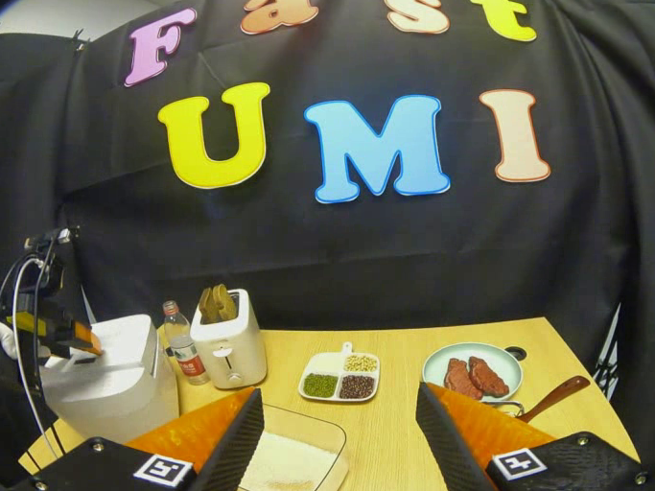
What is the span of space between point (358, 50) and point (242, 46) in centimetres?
33.0

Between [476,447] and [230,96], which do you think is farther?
[230,96]

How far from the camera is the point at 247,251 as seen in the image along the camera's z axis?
0.83 meters

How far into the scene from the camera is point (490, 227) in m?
0.74

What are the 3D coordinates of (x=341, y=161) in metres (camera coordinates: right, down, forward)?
(0.035, -0.240, 0.753)

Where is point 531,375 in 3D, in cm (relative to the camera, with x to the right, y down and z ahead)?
(41.0, 29.0, 46.8)

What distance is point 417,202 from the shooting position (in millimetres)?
754

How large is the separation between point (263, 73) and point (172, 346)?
31.36 inches

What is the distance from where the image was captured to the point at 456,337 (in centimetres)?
66.6

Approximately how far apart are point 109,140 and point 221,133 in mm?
408

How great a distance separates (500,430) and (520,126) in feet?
2.87

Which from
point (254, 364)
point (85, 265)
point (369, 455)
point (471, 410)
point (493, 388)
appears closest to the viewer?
point (471, 410)

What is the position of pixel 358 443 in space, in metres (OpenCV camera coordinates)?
(0.046, 0.356, 0.396)

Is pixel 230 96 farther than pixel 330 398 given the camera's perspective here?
Yes

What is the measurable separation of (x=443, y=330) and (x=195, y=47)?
1171mm

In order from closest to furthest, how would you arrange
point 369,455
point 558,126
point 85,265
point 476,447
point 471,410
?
point 476,447, point 471,410, point 369,455, point 558,126, point 85,265

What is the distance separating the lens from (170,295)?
0.87 m

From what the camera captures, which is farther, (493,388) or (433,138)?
(433,138)

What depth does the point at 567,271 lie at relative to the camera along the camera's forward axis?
697 mm

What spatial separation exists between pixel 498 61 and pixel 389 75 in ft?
1.13

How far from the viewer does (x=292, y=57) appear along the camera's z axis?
2.276ft

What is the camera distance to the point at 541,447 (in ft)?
0.19

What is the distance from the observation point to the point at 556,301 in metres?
0.72
